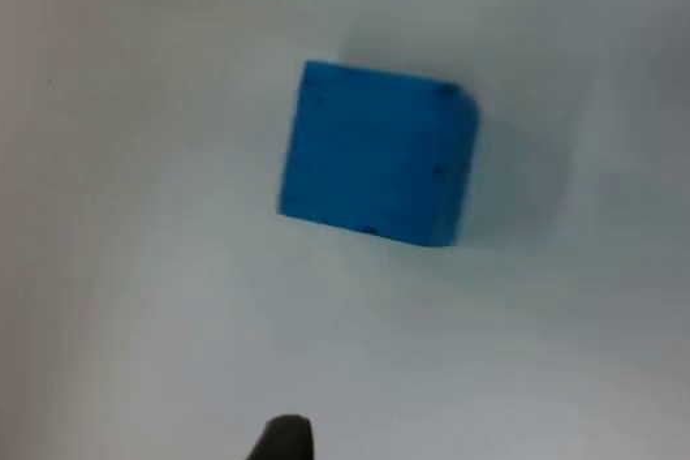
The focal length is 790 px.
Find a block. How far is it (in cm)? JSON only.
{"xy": [376, 154], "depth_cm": 24.3}
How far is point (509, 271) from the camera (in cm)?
27.6
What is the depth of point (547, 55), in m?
0.27
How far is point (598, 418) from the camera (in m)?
0.27
